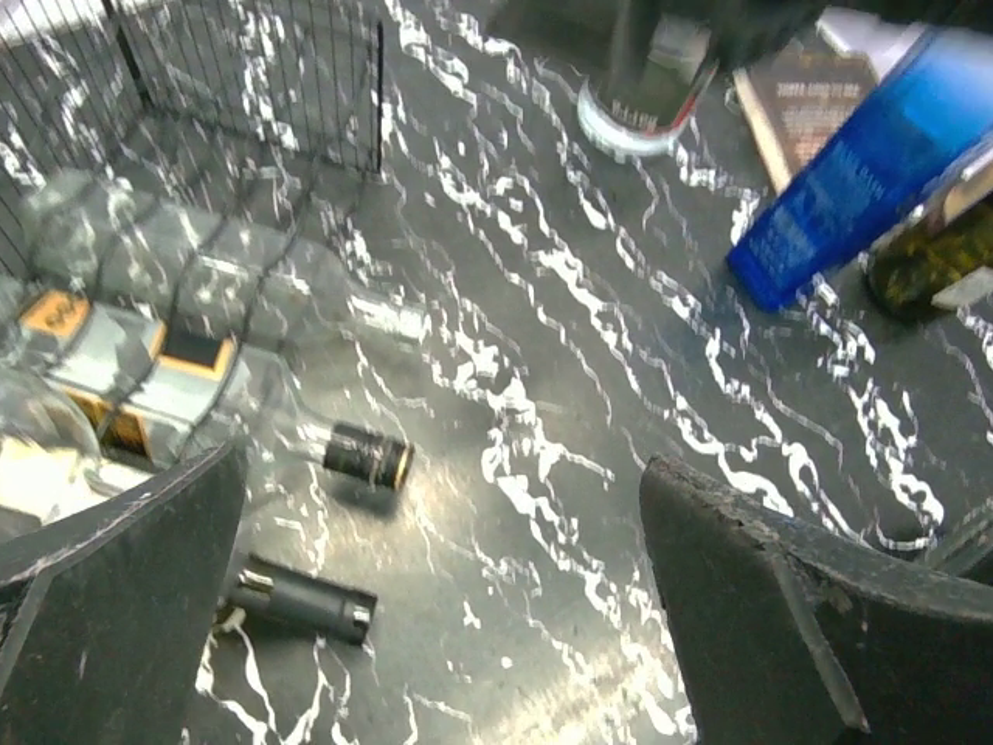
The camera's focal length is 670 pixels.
If the arm slides the dark bottle cap seen at (370,457) to the right in the image, does that move it away from or toward the wine bottle seen at (132,249)?
1. away from
2. toward
1. away from
Sorting the blue bottle seen at (968,84) and the wine bottle seen at (132,249) by pixel row counted from the top, largest first, which ends up first in the list: the wine bottle seen at (132,249) or the blue bottle seen at (968,84)?
1. the blue bottle
2. the wine bottle
2. the wine bottle
If someone blew on the blue bottle seen at (968,84) from the side facing away from the middle of the photo, which way would it drift in the image, left or right?
1. left
2. right
1. left
Does moving the blue bottle seen at (968,84) a short way to the right in the image take it farther from the wine bottle seen at (132,249)?
1. yes
2. no
1. yes
